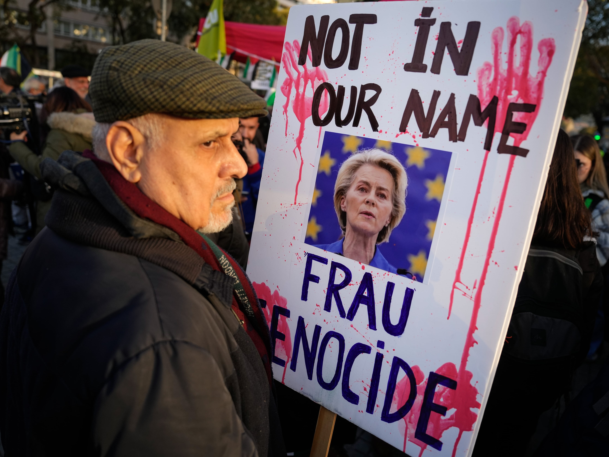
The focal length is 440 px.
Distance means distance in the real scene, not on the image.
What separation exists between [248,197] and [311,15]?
1.83 m

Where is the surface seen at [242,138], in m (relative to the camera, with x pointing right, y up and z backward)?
(-0.40, 0.59, -2.87)

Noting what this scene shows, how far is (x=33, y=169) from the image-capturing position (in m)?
3.47

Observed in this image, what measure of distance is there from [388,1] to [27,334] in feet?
4.00

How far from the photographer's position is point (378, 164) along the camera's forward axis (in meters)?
1.31

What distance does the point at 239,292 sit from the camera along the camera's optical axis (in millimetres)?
1118

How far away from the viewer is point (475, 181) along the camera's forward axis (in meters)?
1.12

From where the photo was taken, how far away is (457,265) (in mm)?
1159

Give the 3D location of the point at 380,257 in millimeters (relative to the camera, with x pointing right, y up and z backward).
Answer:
(228, -88, -1312)

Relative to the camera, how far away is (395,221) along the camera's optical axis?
1.29 m

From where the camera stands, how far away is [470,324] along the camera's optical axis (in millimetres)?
1148

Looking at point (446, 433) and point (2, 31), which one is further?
point (2, 31)

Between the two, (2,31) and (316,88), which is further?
(2,31)

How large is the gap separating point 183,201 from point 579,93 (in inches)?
1070

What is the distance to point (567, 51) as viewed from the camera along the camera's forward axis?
985 millimetres

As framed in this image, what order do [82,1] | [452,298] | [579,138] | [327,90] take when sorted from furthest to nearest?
[82,1] > [579,138] > [327,90] > [452,298]

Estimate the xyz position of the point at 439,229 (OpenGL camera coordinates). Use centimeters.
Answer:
(37, 0, -119)

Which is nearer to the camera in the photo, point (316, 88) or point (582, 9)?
point (582, 9)

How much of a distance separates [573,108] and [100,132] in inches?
1221

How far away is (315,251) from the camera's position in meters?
1.45

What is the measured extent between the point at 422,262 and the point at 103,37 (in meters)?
40.4

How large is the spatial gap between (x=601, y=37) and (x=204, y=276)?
18820mm

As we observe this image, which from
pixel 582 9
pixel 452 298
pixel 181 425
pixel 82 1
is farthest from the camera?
pixel 82 1
